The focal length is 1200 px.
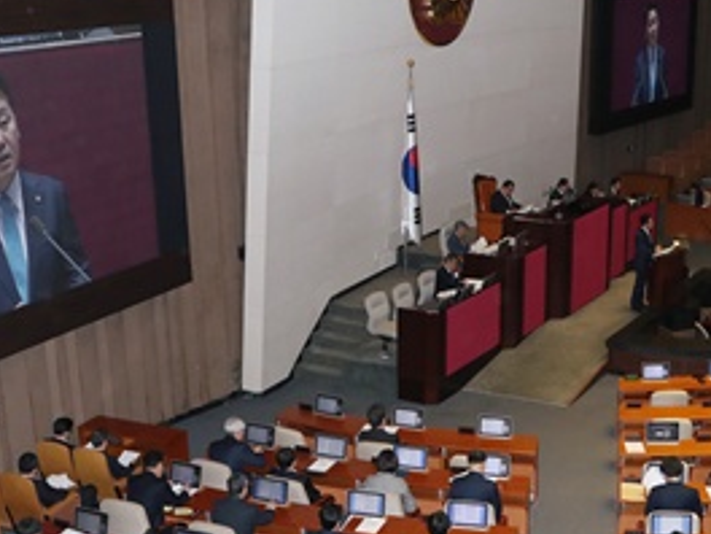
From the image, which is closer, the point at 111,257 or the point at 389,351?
the point at 111,257

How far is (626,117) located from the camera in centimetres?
2656

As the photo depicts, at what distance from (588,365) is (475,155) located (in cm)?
581

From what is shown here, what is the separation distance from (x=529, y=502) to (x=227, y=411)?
537 centimetres

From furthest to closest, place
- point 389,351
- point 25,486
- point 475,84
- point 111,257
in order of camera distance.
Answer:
point 475,84 → point 389,351 → point 111,257 → point 25,486

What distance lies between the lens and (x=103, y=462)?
1221cm

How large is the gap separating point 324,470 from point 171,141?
470 centimetres

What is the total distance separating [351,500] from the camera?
1105 centimetres

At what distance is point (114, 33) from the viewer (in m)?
13.9

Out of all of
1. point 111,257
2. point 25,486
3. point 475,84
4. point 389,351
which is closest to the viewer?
point 25,486

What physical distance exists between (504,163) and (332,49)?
6.24m

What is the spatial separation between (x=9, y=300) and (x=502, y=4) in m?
11.8

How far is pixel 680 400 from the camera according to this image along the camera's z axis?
1404cm

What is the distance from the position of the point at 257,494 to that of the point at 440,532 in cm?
244

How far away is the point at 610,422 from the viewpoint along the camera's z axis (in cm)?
1520

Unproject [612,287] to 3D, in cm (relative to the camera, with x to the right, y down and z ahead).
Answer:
(434, 34, 2005)

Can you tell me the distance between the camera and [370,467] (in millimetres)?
12554

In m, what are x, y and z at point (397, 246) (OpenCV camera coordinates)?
(0.69, -0.32, 19.62)

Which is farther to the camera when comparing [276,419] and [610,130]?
[610,130]

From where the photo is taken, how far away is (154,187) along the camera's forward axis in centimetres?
1474

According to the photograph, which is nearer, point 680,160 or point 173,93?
point 173,93

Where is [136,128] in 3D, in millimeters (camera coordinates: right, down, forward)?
(-2527, -1588, 14359)

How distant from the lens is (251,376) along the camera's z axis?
54.6 feet
